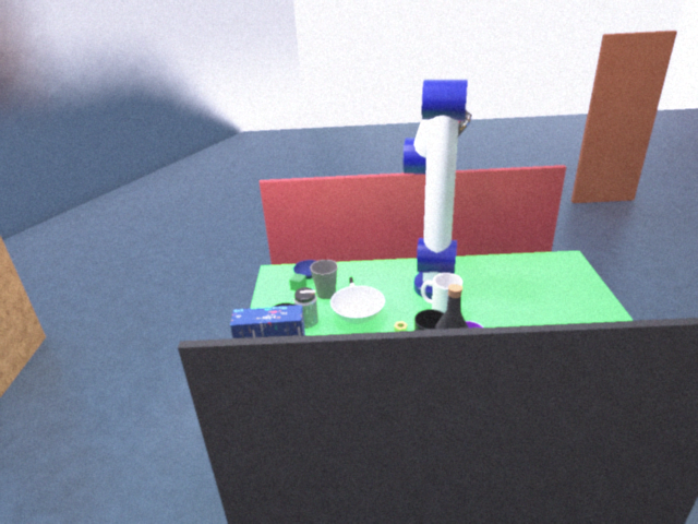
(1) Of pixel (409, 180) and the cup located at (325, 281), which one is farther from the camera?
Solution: Pixel (409, 180)
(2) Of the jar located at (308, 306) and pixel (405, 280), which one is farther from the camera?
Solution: Pixel (405, 280)
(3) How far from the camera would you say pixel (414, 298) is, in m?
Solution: About 1.61 m
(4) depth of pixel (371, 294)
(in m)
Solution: About 1.58 m
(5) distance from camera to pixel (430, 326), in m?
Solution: About 1.42 m
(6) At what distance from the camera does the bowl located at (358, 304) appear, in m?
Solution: About 1.58 m
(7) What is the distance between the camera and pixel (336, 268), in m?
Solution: About 1.61 m
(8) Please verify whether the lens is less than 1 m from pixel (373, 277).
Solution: Nope
